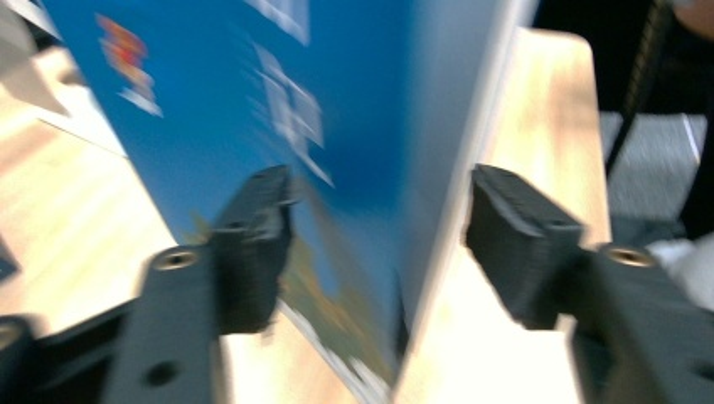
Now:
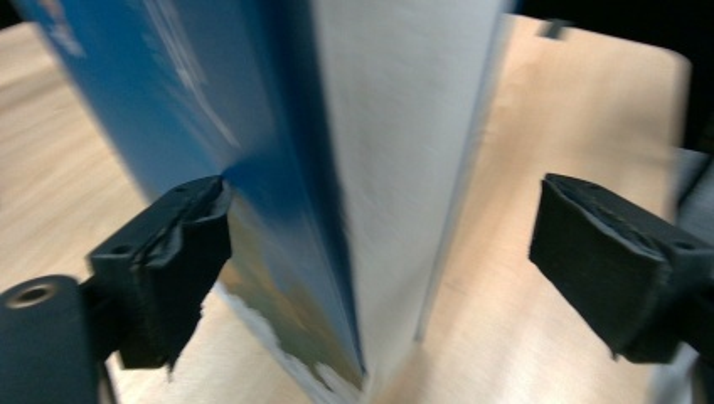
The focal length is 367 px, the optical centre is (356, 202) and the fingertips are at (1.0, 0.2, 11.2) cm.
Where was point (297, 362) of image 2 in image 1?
[335, 357]
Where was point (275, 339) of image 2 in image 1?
[317, 336]
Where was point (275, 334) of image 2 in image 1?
[316, 333]
